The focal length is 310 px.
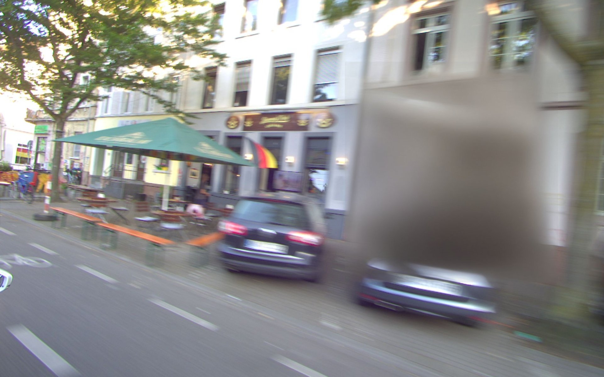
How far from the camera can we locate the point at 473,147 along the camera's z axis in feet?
29.2

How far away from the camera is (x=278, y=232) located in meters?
4.67

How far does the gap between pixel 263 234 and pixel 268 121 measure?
29.0 feet

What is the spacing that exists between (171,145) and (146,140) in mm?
908

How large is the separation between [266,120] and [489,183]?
8.37m

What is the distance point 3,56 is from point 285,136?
1299 cm

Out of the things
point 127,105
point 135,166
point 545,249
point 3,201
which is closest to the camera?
point 545,249

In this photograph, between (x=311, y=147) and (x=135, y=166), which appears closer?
(x=311, y=147)

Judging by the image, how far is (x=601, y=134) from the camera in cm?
409

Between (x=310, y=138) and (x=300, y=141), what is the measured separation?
15.6 inches

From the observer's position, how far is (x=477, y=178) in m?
8.97

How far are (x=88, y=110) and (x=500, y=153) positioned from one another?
77.5 ft

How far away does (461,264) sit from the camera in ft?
11.8

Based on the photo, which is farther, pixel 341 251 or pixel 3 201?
pixel 3 201

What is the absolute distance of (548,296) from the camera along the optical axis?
6.46 m

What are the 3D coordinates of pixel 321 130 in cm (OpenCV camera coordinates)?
(66, -238, 1156)

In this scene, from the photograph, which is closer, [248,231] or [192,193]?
[248,231]

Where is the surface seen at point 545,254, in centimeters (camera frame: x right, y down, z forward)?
(616, 140, 790)

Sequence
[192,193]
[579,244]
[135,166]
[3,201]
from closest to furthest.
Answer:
[579,244], [3,201], [192,193], [135,166]

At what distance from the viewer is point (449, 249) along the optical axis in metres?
3.69

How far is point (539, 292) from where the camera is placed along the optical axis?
6713 mm

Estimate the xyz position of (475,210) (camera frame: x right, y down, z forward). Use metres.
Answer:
(4.89, 0.37, 8.83)

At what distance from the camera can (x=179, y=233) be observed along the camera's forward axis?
8.43 m
